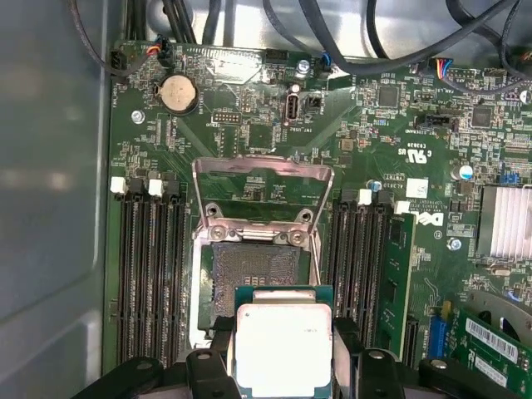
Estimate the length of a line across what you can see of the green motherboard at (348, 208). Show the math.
True size ≈ 22.8 cm
Endpoints: (108, 208), (480, 208)
Apparent size = 480 - 108 = 372 px
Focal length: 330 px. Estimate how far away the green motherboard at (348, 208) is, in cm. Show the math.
Depth = focal length × true size / apparent size = 330 × 22.8 / 372 = 20.2 cm
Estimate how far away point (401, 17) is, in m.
0.207
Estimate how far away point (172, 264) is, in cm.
19.8
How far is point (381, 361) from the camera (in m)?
0.103
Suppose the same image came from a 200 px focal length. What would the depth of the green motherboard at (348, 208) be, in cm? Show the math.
Depth = focal length × true size / apparent size = 200 × 22.8 / 372 = 12.3 cm
